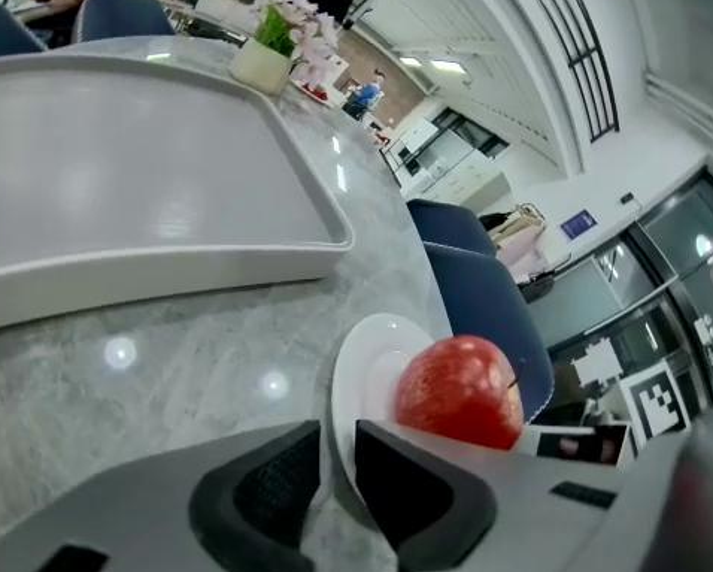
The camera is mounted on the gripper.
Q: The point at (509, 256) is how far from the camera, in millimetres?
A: about 2536 millimetres
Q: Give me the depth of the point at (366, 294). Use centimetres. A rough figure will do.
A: about 19 centimetres
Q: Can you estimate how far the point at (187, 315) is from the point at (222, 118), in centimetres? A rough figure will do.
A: about 21 centimetres
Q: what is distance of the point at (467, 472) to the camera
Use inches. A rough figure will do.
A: about 2 inches
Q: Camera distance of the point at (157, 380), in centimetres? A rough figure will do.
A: about 6 centimetres
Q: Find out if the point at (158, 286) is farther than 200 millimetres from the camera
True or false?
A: false
